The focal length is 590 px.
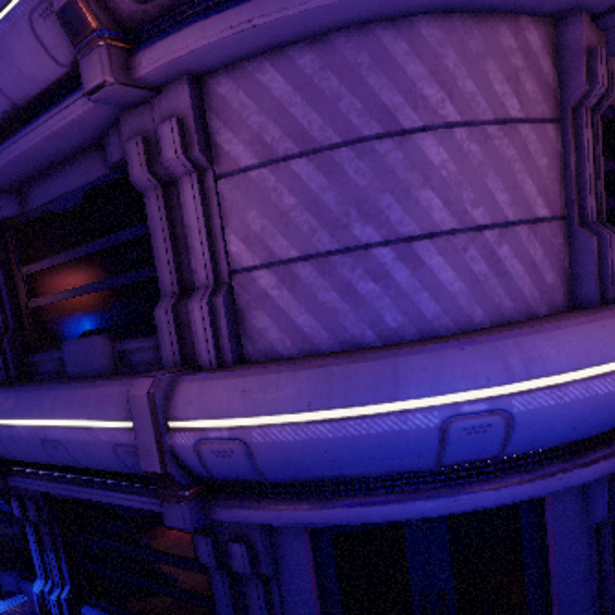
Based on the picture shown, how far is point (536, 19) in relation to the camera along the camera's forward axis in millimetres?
7041

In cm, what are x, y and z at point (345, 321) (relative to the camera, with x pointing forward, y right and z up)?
(630, 36, -18)

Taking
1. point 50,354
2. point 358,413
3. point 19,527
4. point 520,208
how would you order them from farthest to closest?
point 19,527 > point 50,354 > point 520,208 > point 358,413

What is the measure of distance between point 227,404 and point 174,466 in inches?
41.1

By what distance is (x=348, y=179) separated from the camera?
6.27 meters

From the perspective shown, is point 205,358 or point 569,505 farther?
point 569,505

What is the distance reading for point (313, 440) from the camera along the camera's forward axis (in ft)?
17.6

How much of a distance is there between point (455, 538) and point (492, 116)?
4653 mm

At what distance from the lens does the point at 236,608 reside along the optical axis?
697cm

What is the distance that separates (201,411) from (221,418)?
0.25 meters

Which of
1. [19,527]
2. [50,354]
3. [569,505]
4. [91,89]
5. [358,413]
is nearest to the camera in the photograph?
[358,413]

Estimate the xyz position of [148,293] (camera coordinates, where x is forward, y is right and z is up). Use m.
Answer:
(7.84, -2.15, 0.17)

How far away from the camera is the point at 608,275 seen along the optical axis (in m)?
7.16

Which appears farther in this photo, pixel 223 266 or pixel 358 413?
pixel 223 266

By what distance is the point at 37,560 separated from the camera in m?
9.80

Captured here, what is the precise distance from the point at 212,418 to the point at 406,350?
195 centimetres

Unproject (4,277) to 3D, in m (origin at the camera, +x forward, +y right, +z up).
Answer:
(9.43, -5.04, 0.51)

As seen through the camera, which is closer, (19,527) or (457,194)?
(457,194)

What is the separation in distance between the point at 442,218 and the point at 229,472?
10.9 ft

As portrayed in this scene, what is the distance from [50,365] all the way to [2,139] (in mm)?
3353

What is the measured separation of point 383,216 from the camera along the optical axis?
625cm

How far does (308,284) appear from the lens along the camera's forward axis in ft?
20.8

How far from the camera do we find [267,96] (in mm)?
6367
